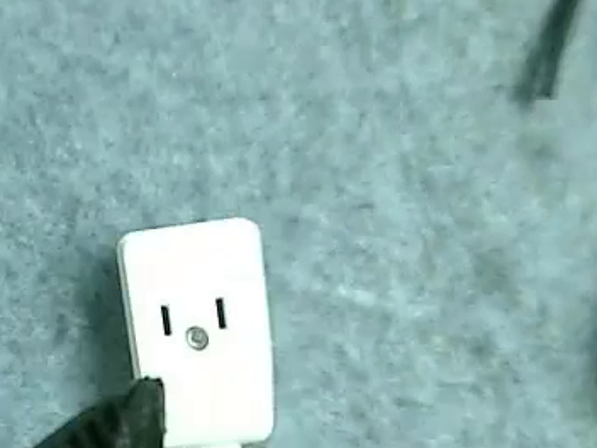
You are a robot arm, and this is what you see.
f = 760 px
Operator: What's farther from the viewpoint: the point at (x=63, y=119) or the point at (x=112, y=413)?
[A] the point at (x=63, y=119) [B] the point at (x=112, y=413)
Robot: [A] the point at (x=63, y=119)
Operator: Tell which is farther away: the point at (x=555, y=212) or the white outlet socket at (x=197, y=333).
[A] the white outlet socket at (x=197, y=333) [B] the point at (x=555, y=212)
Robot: [B] the point at (x=555, y=212)
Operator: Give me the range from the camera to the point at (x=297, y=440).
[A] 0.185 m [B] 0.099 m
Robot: [A] 0.185 m
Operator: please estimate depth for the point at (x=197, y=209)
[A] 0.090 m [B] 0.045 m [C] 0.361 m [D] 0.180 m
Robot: [D] 0.180 m
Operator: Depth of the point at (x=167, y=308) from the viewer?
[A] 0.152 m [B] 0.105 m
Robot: [A] 0.152 m
